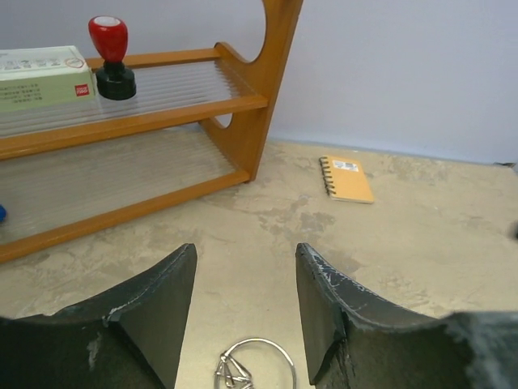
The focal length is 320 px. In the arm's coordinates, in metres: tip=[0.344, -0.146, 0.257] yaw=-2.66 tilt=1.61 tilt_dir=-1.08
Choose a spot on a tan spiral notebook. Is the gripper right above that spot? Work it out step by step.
Tan spiral notebook: pixel (346, 181)
Going straight down, the gripper lands at: (207, 385)
Error right in the image ≈ 0.205 m
Error up in the image ≈ 0.325 m
Image right, in the arm's axes = (cos(yaw), sin(yaw)) = (cos(-2.66), sin(-2.66)) = (-0.886, -0.463)
Image up, in the arm's axes = (-sin(yaw), cos(yaw)) = (0.463, -0.886)
Move = error right × image right + error up × image up = 0.205 × (-0.886, -0.463) + 0.325 × (0.463, -0.886) = (-0.031, -0.383) m
Target = tip + move = (0.344, -0.146) + (-0.031, -0.383) = (0.313, -0.529) m
Length of the move = √((-0.031)² + (-0.383)²) = 0.384 m
Lined up (within 0.02 m)? 0.384 ≥ 0.02, so no
